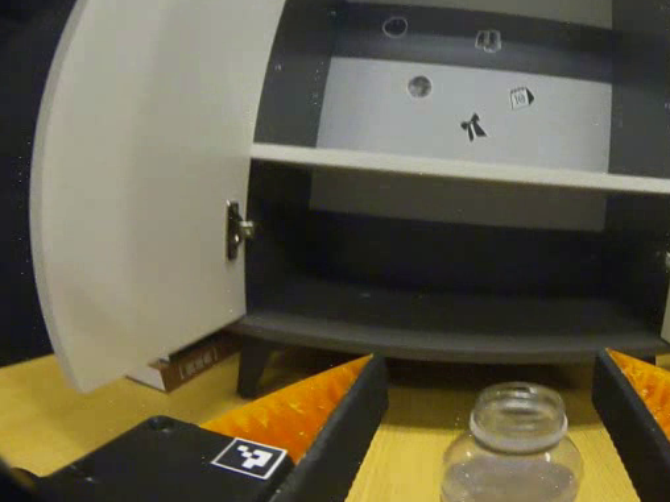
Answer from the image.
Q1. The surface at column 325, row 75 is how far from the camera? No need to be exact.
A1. 632 mm

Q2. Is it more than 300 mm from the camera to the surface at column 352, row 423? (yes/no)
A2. no

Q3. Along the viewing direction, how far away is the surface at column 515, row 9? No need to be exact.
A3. 540 mm

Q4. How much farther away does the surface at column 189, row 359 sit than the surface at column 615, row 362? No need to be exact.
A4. 396 mm

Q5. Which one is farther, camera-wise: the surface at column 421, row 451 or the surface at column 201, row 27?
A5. the surface at column 421, row 451

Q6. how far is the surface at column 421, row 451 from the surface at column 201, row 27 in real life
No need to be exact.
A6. 507 mm

